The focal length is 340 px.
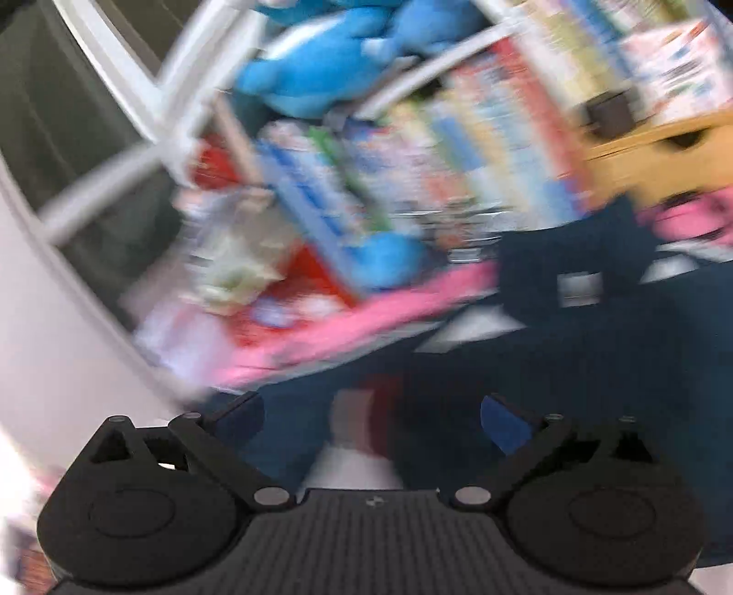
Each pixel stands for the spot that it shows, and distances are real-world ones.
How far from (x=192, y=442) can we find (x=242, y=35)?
407 mm

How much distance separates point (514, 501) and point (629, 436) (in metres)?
0.05

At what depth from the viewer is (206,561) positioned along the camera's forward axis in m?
0.04

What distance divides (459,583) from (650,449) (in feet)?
0.21

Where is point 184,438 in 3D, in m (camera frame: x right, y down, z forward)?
(-0.046, 0.030, 0.072)

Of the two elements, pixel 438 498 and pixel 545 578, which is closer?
pixel 545 578

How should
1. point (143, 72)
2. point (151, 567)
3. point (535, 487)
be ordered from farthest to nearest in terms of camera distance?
point (143, 72) → point (535, 487) → point (151, 567)

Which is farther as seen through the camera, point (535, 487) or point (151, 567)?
point (535, 487)

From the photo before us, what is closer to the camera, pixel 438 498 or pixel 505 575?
pixel 505 575

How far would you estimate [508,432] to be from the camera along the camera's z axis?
10.3cm

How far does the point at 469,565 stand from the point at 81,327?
0.76 m

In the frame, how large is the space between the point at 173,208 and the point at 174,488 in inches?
18.57

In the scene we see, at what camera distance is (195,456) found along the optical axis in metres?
0.07

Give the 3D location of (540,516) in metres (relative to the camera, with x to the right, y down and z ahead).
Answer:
(0.029, 0.034, 0.047)

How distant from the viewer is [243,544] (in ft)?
0.14

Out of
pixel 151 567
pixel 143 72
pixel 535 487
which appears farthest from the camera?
pixel 143 72

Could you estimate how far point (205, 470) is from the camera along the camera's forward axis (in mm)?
63

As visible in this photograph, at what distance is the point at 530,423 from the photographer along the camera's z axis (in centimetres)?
9.1

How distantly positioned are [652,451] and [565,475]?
0.102 ft

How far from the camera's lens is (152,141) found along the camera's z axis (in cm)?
34.7

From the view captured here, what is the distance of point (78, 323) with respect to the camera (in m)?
0.50

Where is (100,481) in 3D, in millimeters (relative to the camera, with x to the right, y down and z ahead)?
(-55, 33, 47)

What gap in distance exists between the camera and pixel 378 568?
0.04m
